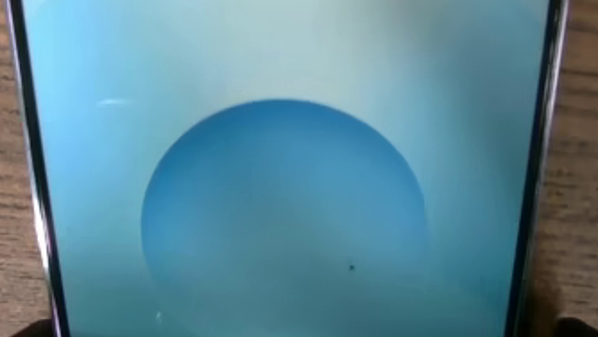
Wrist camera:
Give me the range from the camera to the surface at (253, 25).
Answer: 0.075m
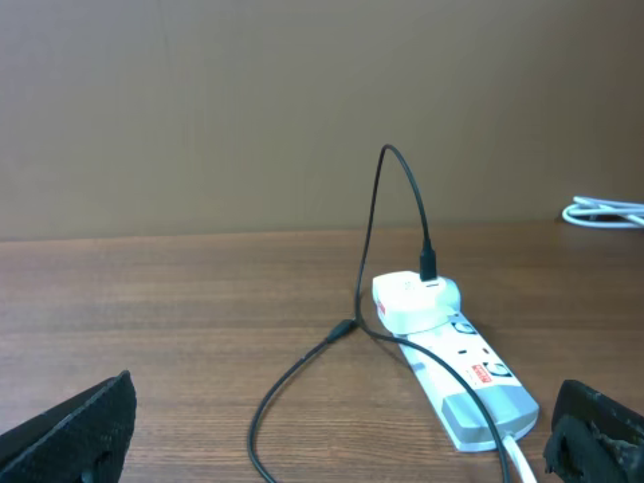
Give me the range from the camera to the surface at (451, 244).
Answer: 0.566m
